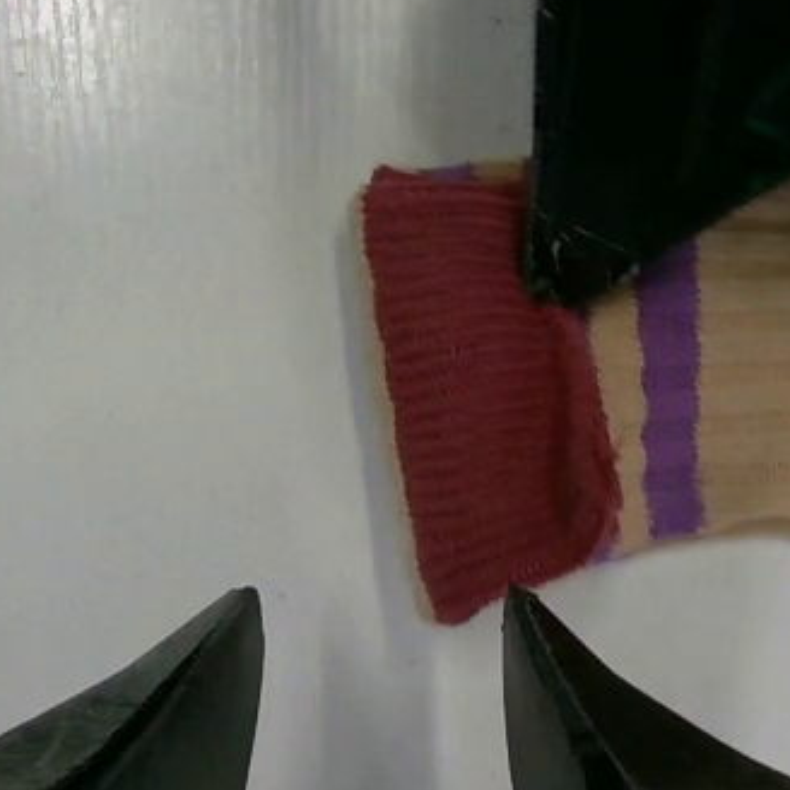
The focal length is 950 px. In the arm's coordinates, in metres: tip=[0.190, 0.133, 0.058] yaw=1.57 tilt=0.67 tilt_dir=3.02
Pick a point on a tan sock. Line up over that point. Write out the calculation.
Tan sock: at (779, 381)
Going straight down, the gripper lands at: (365, 533)
Offset right in the picture ≈ 0.081 m
Offset up in the picture ≈ 0.032 m
Picture right, in the arm's axes = (cos(yaw), sin(yaw)) = (cos(1.57), sin(1.57)) = (0.001, 1.000)
Picture up, in the arm's axes = (-sin(yaw), cos(yaw)) = (-1.000, 0.001)
Move = offset right × picture right + offset up × picture up = 0.081 × (0.001, 1.000) + 0.032 × (-1.000, 0.001) = (-0.032, 0.081) m
Goal = tip + move = (0.190, 0.133) + (-0.032, 0.081) = (0.158, 0.214) m
Distance to move = √((-0.032)² + 0.081²) = 0.087 m
Lined up before the move (within 0.02 m)? 0.087 ≥ 0.02, so no
